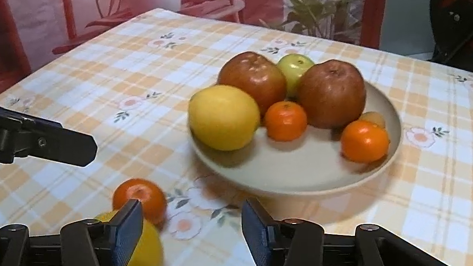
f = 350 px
Test: the orange fruit at x=286, y=124 width greater than 9 cm? -> Nope.
Q: distance between the orange fruit at x=286, y=124 and the green fruit at x=294, y=65? -> 7.9 cm.
